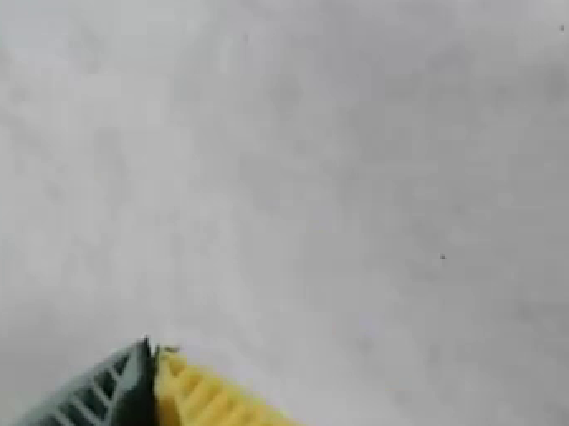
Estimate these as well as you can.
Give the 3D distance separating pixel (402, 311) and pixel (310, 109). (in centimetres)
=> 5.2
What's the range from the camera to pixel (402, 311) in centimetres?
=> 16.7
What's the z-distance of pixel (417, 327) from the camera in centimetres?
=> 16.6
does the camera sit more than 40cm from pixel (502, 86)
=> no
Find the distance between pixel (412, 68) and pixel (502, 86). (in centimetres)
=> 2.1
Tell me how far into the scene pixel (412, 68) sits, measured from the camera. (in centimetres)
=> 18.4
